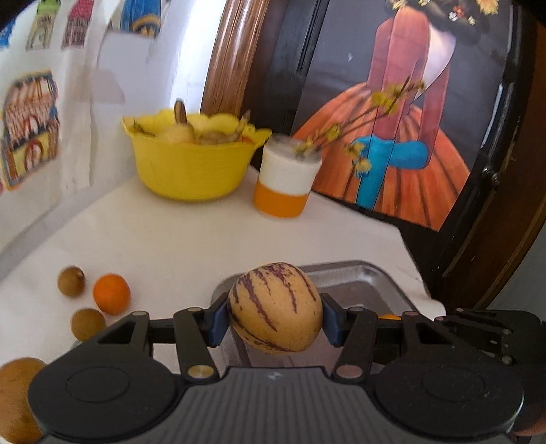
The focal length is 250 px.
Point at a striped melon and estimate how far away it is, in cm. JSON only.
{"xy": [273, 302], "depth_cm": 11.6}
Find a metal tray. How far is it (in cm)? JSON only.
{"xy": [353, 282], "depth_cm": 27.5}
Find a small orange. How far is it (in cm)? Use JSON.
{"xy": [111, 290], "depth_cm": 16.3}
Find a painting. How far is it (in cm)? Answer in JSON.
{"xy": [419, 150], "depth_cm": 61.7}
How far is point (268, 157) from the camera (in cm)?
32.0
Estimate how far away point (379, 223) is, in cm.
44.8
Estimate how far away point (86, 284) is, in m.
0.182
